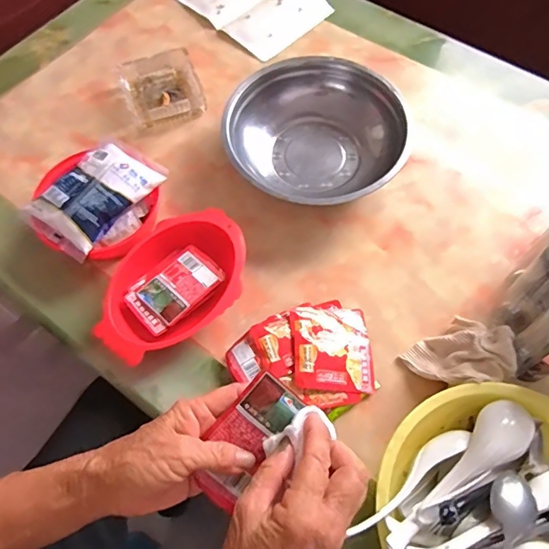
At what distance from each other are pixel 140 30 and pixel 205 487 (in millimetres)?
820

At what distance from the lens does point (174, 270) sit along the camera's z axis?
63.9cm

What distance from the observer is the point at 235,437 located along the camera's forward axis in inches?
14.46

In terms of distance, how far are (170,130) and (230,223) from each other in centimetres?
23.5

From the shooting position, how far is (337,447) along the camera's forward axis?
345mm

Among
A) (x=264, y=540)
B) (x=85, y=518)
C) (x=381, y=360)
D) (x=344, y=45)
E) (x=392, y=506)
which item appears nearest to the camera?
(x=264, y=540)

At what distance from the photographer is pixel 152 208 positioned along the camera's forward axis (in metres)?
0.67

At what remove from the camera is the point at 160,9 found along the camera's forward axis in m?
0.92

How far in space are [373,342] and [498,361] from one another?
0.14 meters

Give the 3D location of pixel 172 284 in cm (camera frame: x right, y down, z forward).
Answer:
(-13.0, 1.2, 63.2)

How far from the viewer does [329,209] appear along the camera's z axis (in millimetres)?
702

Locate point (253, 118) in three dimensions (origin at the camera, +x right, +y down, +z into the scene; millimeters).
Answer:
(-32, -237, 747)

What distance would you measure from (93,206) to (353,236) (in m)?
0.35

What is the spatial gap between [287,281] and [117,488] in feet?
1.24

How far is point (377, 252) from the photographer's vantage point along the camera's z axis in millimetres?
674

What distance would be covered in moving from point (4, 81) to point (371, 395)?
79.3 centimetres

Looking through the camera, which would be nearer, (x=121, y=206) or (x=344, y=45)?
(x=121, y=206)

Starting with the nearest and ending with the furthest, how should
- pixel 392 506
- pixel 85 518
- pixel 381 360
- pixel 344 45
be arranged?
1. pixel 85 518
2. pixel 392 506
3. pixel 381 360
4. pixel 344 45

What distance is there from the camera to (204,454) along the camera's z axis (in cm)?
34.2

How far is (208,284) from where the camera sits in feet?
2.07

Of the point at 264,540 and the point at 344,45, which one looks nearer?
the point at 264,540

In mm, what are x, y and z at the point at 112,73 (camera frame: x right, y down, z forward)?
(-270, -335, 817)

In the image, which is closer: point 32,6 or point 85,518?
point 85,518
